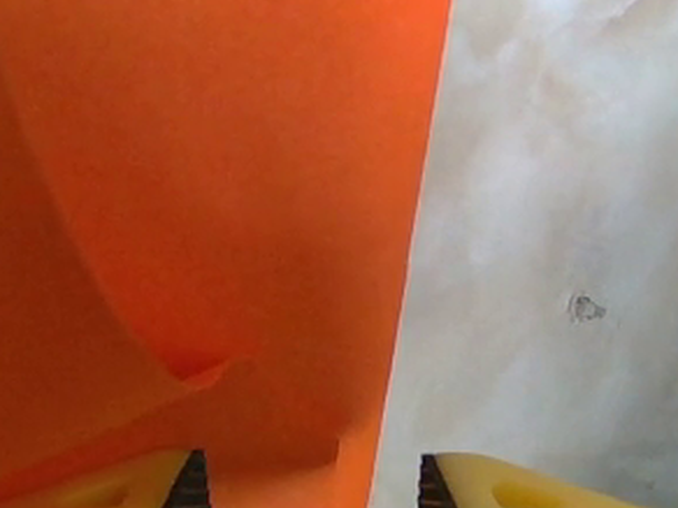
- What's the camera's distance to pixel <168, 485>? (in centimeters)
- 8.2 cm or so.
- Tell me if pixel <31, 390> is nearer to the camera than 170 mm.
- Yes.
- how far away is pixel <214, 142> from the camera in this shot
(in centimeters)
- The depth is 8.4 cm.
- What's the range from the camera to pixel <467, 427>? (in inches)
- Close to 5.2 in.
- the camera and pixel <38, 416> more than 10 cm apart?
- No.
